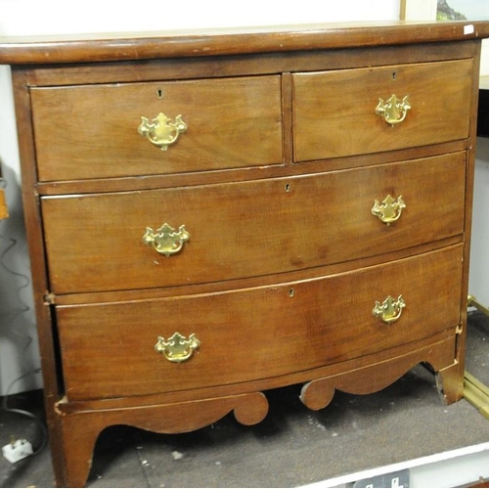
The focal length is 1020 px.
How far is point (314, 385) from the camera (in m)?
2.42
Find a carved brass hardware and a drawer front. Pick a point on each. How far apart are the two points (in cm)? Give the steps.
Carved brass hardware: at (161, 130), depth ≈ 213.7 cm
Drawer front: at (247, 226), depth ≈ 224.5 cm
Gap across the image ≈ 26.9 cm
Depth gap = 224.5 − 213.7 = 10.8 cm
Distance = √(gap across the image² + depth gap²) = √(26.9² + 10.8²) = 29.0 cm
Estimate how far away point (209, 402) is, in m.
2.34
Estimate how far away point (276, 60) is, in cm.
217.0
